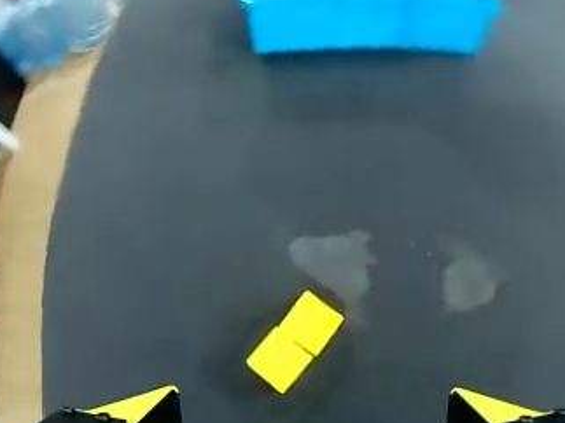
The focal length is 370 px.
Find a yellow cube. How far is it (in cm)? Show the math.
Pixel: (279, 360)
Endpoints: (260, 345), (298, 376)
Span in the image = √((298 - 260)² + (376 - 345)²) = 49 px
Actual span ≈ 3.0 cm
Depth = focal length · actual span / span in the image = 370 · 3.0 / 49 = 22.7 cm
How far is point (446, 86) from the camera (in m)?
0.302
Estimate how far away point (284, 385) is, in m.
0.219
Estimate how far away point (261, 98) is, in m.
0.300
